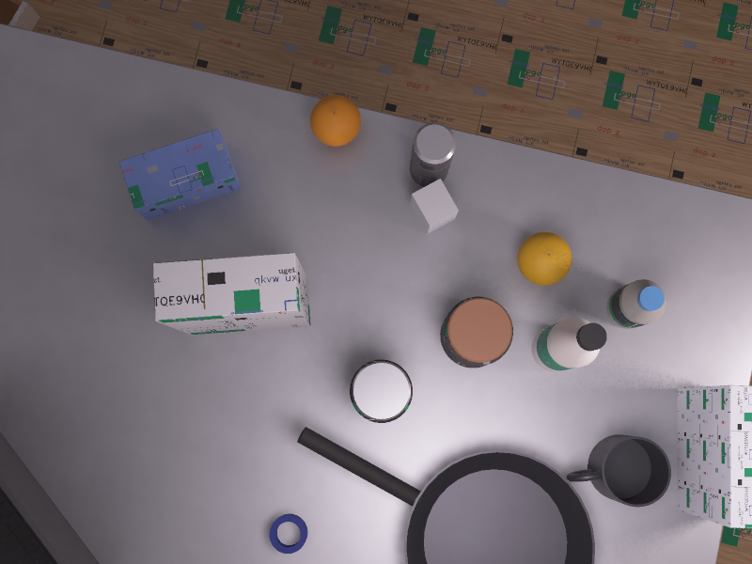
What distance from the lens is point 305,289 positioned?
1205mm

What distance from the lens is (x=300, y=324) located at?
123.5cm

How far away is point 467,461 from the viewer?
47.82 inches

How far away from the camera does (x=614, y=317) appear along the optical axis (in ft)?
4.107

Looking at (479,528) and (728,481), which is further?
(479,528)

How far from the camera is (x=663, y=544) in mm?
1237

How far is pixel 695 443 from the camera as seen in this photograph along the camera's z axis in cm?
118.5

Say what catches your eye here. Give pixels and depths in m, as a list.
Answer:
- bottle (636, 304): 1.179 m

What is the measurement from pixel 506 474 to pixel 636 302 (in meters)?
0.281

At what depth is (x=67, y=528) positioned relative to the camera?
1196 mm

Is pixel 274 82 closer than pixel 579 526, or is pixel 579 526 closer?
pixel 579 526

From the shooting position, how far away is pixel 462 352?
1171 mm

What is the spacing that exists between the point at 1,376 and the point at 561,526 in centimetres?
76.5

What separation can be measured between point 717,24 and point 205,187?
1450 millimetres

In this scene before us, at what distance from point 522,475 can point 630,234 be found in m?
0.356

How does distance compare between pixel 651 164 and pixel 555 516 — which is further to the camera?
pixel 651 164

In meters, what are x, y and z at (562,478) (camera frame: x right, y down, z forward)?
(0.236, 0.249, 1.204)

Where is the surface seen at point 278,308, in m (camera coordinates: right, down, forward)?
(-0.109, 0.030, 1.061)
